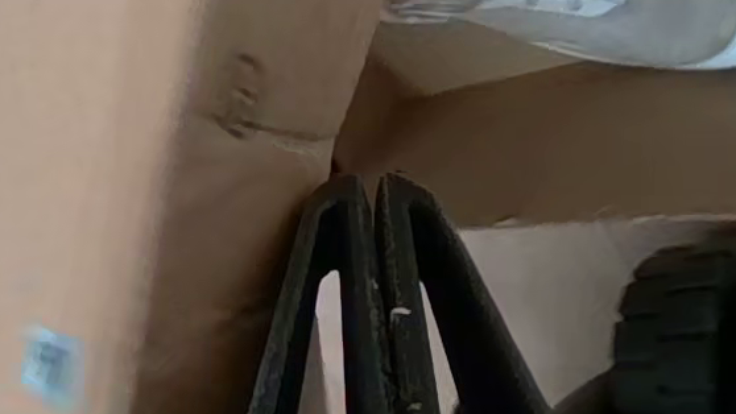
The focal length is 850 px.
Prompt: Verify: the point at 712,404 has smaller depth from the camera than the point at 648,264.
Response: Yes

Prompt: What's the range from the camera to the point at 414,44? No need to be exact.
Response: About 52 cm

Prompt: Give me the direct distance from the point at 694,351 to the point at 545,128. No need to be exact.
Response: About 13 cm

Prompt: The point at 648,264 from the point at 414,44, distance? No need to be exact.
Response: About 18 cm

